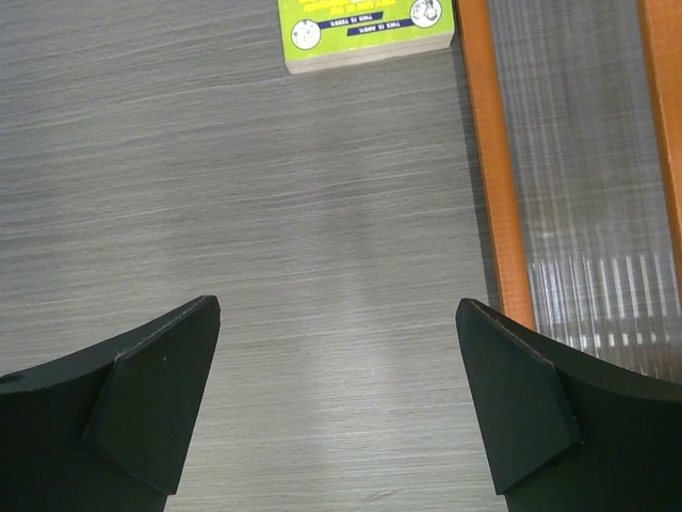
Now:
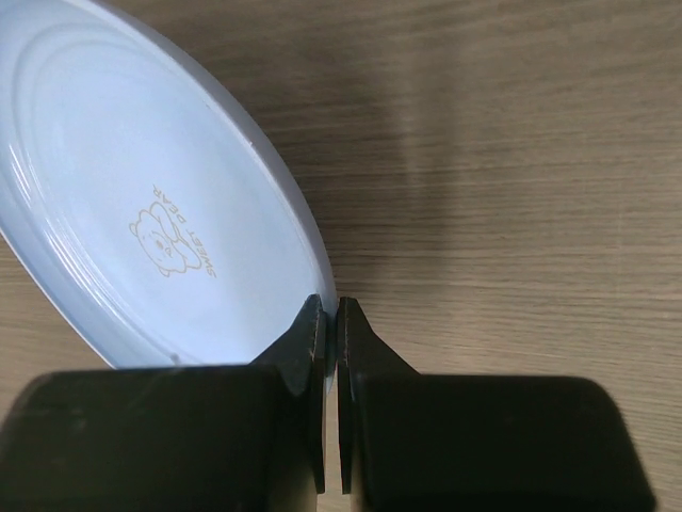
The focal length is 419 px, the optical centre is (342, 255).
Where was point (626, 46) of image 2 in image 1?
[369, 215]
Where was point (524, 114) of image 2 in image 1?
[332, 245]
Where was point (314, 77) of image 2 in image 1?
[225, 227]
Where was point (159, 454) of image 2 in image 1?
on the gripper
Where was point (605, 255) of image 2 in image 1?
[378, 310]
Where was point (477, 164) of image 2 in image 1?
[313, 269]
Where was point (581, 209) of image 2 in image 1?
[364, 288]
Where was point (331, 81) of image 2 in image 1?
[235, 230]
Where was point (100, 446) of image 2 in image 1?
on the gripper
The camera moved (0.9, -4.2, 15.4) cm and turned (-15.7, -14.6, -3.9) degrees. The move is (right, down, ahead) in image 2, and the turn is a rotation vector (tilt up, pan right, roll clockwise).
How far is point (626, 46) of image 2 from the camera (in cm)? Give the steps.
Same point in image 1: (369, 215)
Lens distortion: small
Without the rotation = (369, 215) rotated by (15.7, 14.6, 3.9) degrees = (494, 93)
Shift in x = 494 - 626 = -132 px
Pixels from centre = 494 - 342 = 152 px
Depth = (focal length * move right - pixels from centre * move ahead) / shift = (419 * 0.9 - 152 * 15.4) / (-132) = (377.1 - 2340.8) / (-132) = -1963.7 / (-132) = 14.9 cm
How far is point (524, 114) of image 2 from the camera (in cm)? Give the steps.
Same point in image 1: (332, 245)
Lens distortion: small
Without the rotation = (332, 245) rotated by (15.7, 14.6, 3.9) degrees = (448, 127)
Shift in x = 448 - 524 = -76 px
Pixels from centre = 448 - 342 = 106 px
Depth = (focal length * move right - pixels from centre * move ahead) / shift = (419 * 0.9 - 106 * 15.4) / (-76) = (377.1 - 1632.4) / (-76) = -1255.3 / (-76) = 16.5 cm
